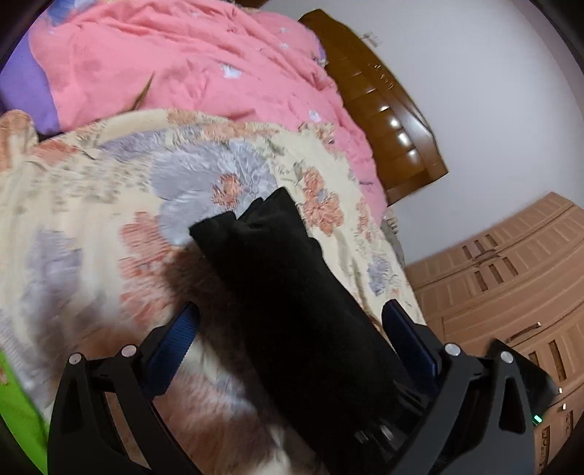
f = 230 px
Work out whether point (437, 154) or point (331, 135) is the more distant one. point (437, 154)
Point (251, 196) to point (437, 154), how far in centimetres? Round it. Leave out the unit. 168
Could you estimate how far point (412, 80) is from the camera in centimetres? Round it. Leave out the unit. 119
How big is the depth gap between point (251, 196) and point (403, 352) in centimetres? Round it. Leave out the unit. 10
